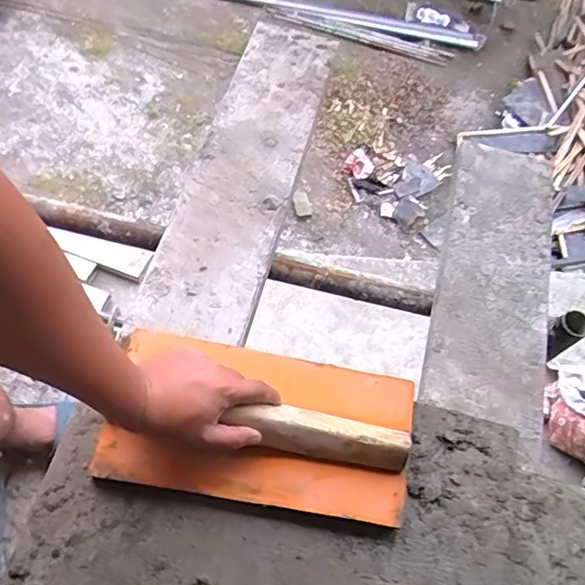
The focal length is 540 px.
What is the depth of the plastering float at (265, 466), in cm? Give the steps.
Edges: (102, 425), (406, 476)
Real span: about 33.1 cm
Apparent span = sqrt((406 - 102)^2 + (476 - 425)^2) = 308 px
Distance = focal length * real span / apparent span = 540 * 33.1 / 308 = 58.0 cm
